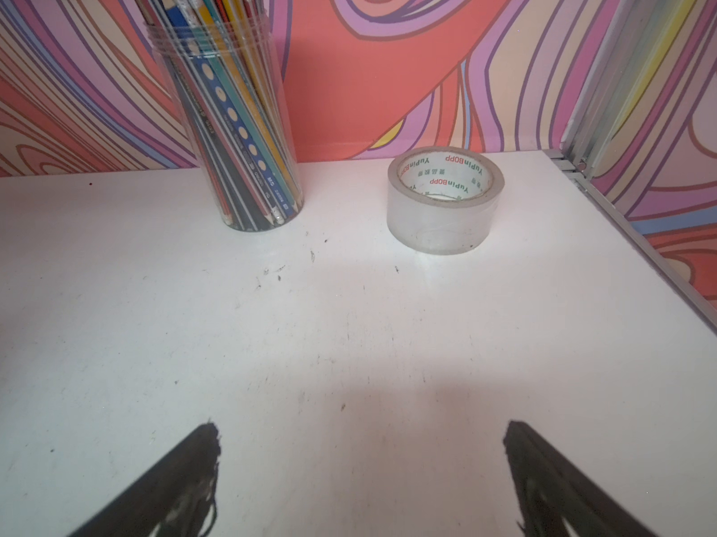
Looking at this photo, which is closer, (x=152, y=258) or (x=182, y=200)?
(x=152, y=258)

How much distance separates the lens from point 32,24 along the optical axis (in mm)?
327

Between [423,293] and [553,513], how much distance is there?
0.160 meters

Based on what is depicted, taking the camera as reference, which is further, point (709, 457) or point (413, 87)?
point (413, 87)

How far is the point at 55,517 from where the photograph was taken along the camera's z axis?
15.0 centimetres

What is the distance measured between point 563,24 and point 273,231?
0.375 meters

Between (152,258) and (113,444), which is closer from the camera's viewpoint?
(113,444)

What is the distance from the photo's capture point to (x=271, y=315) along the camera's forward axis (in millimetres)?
225

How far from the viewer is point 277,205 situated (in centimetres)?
28.5

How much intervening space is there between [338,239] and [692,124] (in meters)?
0.329

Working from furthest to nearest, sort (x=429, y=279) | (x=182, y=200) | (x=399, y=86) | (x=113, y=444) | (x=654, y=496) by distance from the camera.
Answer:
1. (x=399, y=86)
2. (x=182, y=200)
3. (x=429, y=279)
4. (x=113, y=444)
5. (x=654, y=496)

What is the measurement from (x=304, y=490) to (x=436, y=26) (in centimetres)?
40.8

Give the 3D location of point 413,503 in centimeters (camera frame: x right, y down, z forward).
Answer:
(2.7, 10.6, 14.6)

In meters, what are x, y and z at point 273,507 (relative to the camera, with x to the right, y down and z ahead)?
(-0.041, 0.108, 0.147)

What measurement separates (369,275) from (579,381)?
154 mm

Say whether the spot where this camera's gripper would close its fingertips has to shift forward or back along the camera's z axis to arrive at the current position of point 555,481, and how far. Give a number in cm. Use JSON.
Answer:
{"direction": "back", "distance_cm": 2.5}

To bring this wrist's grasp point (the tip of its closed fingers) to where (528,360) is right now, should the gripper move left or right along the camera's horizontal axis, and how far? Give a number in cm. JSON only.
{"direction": "right", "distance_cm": 10.7}

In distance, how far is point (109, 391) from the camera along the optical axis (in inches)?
7.55

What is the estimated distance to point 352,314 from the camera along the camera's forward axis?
222 millimetres

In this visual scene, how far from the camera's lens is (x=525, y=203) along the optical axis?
0.304 m

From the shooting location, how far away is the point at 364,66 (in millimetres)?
350

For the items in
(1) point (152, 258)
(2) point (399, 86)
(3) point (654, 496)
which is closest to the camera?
(3) point (654, 496)

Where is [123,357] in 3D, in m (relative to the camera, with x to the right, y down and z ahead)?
(-0.160, 0.056, 0.208)

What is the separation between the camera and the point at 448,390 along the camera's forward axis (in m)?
0.181

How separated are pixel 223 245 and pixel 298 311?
10.9 cm

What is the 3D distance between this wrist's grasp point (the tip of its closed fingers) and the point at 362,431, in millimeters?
80

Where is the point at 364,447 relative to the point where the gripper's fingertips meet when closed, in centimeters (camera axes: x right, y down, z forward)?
(0.1, 4.0, 6.7)
